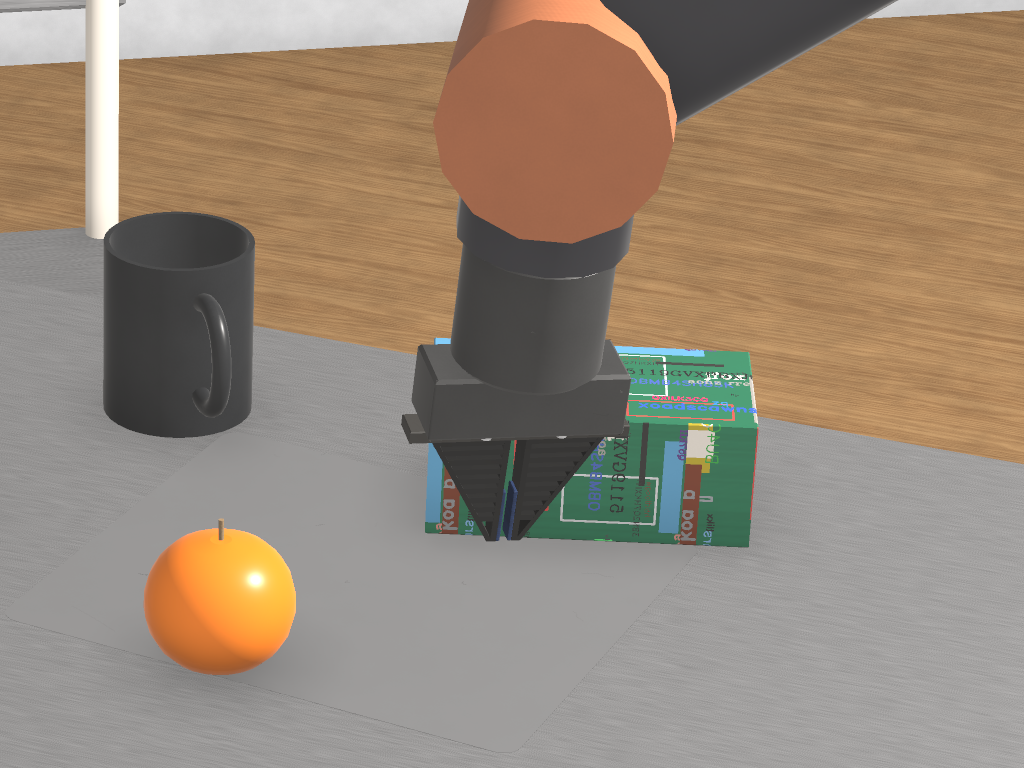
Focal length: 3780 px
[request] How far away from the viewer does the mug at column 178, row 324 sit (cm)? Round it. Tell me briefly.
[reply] The depth is 194 cm.
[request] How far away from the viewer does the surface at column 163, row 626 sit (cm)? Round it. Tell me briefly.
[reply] The depth is 172 cm.
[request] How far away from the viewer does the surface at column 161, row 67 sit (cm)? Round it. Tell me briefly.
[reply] The depth is 491 cm.
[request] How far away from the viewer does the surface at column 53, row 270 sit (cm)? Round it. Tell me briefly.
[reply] The depth is 316 cm.
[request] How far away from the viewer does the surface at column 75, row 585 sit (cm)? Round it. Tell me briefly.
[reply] The depth is 181 cm.
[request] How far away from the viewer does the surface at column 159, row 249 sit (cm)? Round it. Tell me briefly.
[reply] The depth is 200 cm.
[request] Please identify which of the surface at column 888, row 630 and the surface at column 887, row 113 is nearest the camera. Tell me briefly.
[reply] The closer one is the surface at column 888, row 630.
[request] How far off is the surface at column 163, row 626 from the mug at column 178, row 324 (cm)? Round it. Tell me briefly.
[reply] Approximately 26 cm.
